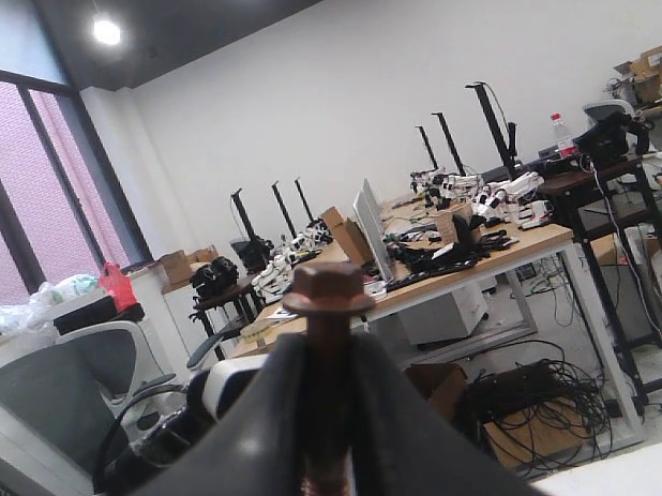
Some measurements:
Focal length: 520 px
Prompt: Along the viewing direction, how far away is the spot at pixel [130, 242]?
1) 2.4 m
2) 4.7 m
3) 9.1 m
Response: 2

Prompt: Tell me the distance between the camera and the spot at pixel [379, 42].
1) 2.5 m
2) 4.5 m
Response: 2

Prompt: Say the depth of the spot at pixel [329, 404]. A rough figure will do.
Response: 0.1 m

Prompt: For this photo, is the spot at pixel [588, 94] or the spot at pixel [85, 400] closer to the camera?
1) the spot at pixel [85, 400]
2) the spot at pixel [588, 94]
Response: 1

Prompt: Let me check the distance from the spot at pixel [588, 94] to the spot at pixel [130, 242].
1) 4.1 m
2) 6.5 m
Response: 1

